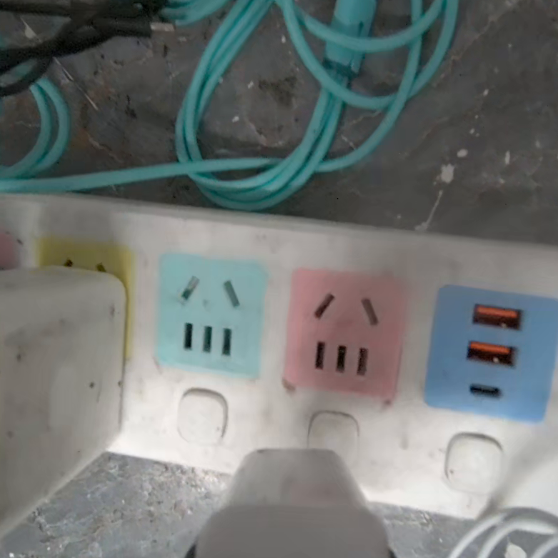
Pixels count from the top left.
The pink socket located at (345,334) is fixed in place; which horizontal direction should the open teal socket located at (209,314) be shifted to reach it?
right
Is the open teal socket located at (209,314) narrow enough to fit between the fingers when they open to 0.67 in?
No.
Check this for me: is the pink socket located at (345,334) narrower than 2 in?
Yes.
